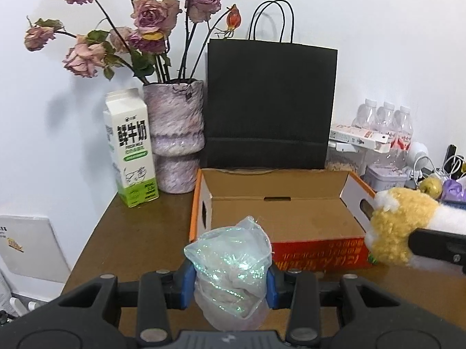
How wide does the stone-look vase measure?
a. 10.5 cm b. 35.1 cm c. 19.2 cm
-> a.
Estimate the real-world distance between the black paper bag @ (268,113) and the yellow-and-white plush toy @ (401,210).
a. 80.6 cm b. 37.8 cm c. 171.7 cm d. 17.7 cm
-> b.
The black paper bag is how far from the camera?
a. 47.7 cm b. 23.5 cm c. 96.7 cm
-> a.
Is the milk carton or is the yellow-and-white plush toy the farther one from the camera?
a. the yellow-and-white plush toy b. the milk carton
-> b.
